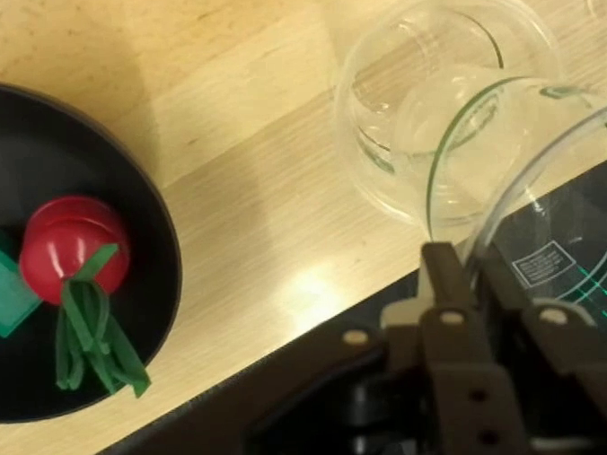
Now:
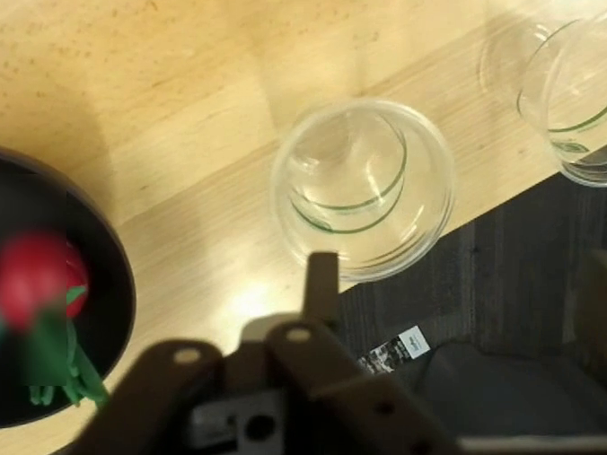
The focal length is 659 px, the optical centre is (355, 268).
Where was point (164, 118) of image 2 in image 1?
[213, 58]
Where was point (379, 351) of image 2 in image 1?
hidden
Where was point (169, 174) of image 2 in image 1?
[220, 125]
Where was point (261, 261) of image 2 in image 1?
[328, 230]
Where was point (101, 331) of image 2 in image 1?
[145, 309]
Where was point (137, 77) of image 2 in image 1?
[181, 8]
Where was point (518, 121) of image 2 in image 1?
out of view
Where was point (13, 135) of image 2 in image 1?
[44, 81]
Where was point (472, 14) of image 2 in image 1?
out of view
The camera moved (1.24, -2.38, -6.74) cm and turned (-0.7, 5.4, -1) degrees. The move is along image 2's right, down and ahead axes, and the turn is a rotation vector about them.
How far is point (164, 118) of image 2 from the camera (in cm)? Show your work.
Same point in image 1: (213, 58)
Lens distortion: small
With the camera's turn undone = (213, 58) rotated by (0.7, -5.4, 1) degrees = (150, 41)
Parallax in y = 41 − 118 = -77 px
Pixels from centre = 41 − 268 = -227 px
Depth = (focal length × move down − pixels from centre × move ahead) / parallax = (659 × (-2.38) − (-227) × (-6.74)) / (-77) = (-1568.42 − 1529.98) / (-77) = -3098.4 / (-77) = 40.2 cm
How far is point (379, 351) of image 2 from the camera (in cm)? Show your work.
Same point in image 1: hidden, so can't triangulate
Depth ≈ 147.8 cm
